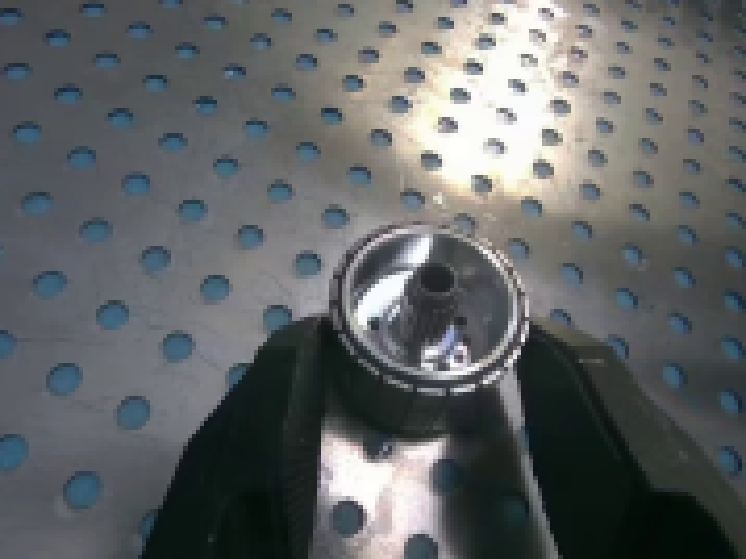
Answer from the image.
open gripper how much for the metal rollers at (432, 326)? 0.011 meters.
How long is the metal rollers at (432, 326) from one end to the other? 0.019 meters.
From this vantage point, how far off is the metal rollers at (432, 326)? 0.095 meters.
